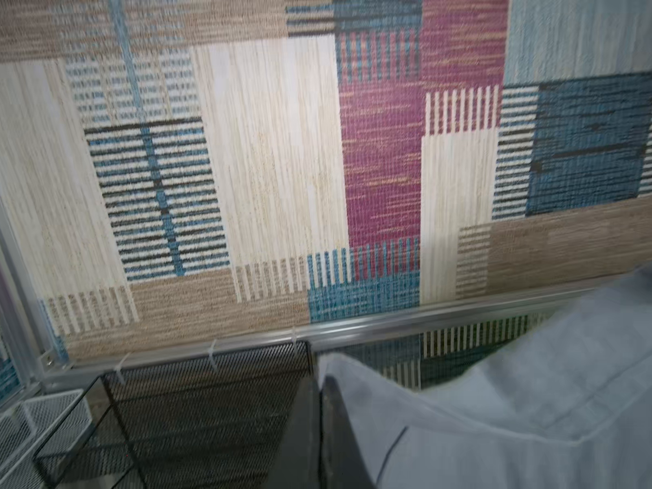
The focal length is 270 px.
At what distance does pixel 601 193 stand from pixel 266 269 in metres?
0.652

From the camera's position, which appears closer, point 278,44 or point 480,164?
point 278,44

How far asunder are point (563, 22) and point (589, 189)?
0.281 metres

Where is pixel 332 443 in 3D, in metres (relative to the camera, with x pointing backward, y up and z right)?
(-0.066, -0.044, 0.001)

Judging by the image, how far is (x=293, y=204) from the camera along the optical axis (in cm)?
43.5

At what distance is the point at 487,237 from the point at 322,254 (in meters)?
0.316

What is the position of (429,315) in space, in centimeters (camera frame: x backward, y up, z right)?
(-46.9, -11.0, 17.2)

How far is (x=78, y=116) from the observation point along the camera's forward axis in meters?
0.353

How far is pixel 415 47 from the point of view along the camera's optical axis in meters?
0.403

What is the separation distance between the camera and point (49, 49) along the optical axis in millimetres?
330

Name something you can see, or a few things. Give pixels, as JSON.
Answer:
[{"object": "black wire shelf", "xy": [195, 403]}]

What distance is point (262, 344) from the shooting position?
0.435 metres

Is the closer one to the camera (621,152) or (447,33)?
(447,33)

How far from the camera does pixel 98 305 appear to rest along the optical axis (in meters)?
0.421

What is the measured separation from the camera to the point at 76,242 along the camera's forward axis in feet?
1.287

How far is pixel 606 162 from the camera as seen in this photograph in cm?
52.7

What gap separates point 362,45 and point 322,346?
431mm

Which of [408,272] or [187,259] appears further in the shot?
[408,272]
